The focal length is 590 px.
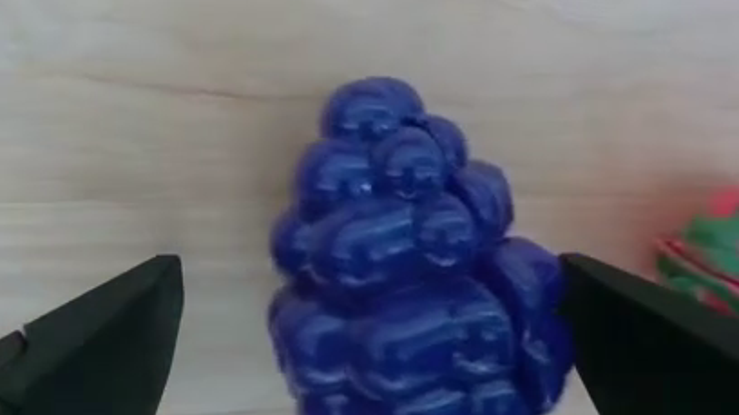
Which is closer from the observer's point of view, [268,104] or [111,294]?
[111,294]

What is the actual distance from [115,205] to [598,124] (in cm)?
10.3

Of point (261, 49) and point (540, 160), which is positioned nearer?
point (261, 49)

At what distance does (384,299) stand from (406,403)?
15mm

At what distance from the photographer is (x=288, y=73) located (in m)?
0.111

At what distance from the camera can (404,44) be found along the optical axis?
0.116m

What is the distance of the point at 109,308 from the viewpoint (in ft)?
0.256

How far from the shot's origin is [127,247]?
0.111 metres

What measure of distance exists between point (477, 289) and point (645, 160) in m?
0.069

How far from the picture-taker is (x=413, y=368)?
86 millimetres

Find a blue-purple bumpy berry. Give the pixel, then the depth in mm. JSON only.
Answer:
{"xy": [417, 296], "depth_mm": 89}

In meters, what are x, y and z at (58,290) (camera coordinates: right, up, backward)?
(-0.061, -0.016, -0.110)

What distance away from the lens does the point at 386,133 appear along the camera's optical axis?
96 mm

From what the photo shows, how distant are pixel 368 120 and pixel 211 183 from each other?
36 mm

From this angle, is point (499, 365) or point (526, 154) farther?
point (526, 154)

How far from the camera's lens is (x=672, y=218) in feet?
0.469

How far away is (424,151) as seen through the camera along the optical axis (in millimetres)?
92

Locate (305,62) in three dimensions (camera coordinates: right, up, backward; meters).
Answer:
(-0.013, 0.028, -0.112)
